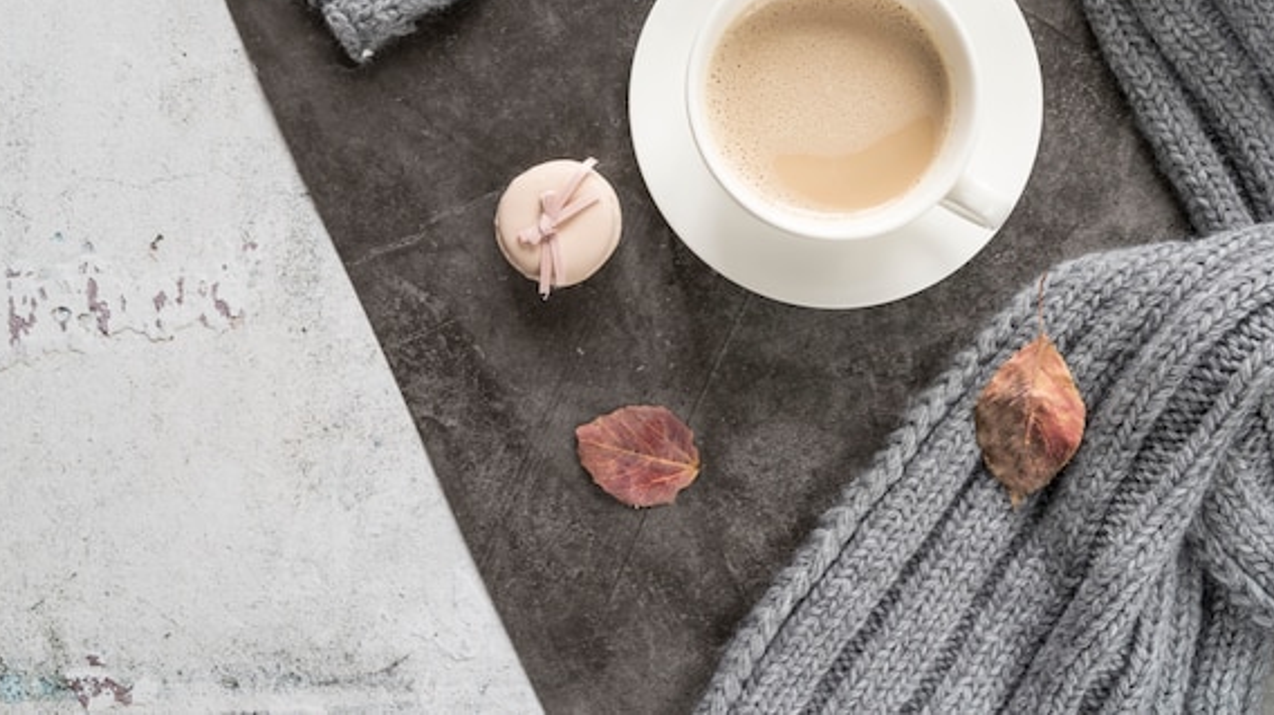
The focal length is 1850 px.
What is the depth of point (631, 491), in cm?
68.6
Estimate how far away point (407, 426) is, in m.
0.697
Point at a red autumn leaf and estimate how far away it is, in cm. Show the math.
Position in the image: (1030, 420)
Edges: (1014, 505), (1044, 335)
Size in pixels = sqrt((1044 - 1014)^2 + (505 - 335)^2) = 173 px
Physical size ≈ 6.3 cm
Distance from the camera = focal length * physical size / size in pixels = 1850 * 6.3 / 173 = 67.4 cm
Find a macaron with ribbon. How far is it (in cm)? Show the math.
Position in the image: (559, 223)
Edges: (530, 276), (593, 160)
Size in pixels = sqrt((593 - 530)^2 + (276 - 160)^2) = 132 px
Physical size ≈ 4.8 cm
Distance from the camera = focal length * physical size / size in pixels = 1850 * 4.8 / 132 = 67.3 cm
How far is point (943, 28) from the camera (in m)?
0.631
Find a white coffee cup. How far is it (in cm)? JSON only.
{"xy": [952, 135], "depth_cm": 64.2}
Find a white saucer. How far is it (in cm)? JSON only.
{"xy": [759, 238], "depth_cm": 66.4}
